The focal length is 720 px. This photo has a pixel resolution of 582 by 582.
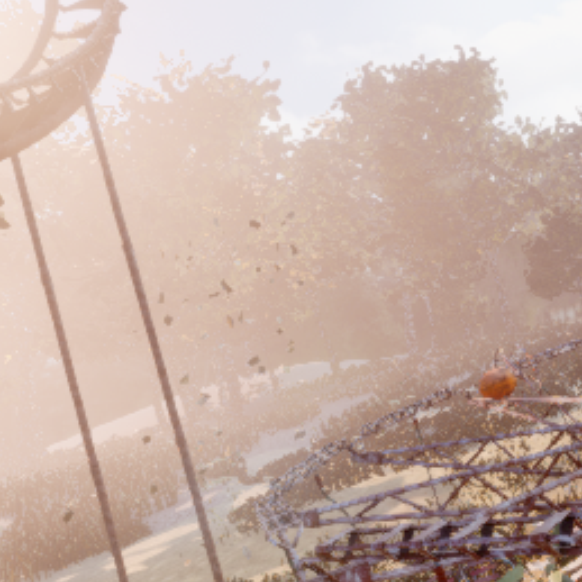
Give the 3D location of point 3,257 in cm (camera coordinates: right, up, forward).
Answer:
(-2082, 297, 5914)

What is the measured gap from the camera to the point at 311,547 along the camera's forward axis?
66.6 ft

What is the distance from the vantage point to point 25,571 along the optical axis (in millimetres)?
30303

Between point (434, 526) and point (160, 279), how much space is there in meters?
59.4

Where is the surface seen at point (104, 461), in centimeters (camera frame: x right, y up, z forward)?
(-1265, -1192, 5671)

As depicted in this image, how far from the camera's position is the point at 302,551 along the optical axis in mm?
20088

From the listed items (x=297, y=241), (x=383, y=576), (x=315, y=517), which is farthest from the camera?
(x=297, y=241)

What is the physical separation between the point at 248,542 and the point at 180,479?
21.4m

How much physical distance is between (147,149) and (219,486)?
3808 centimetres

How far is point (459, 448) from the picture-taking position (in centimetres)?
2388

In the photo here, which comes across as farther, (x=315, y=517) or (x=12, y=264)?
(x=12, y=264)

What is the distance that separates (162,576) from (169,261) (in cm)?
4260

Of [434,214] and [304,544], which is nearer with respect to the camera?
[304,544]

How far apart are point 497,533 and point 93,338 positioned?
48.6 meters

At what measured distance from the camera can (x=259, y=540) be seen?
22463 mm

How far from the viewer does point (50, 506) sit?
4479cm

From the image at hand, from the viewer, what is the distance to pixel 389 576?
16.6 ft

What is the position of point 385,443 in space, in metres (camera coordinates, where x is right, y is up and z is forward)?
(4.15, -6.17, 30.14)

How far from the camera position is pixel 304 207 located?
7408 centimetres

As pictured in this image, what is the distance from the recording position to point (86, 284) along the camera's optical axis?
58.0 meters

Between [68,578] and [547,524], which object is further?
[68,578]

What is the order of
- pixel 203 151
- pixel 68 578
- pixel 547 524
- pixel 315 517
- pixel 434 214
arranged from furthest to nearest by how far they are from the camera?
pixel 203 151 → pixel 434 214 → pixel 68 578 → pixel 315 517 → pixel 547 524

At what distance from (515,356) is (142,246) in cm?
3172
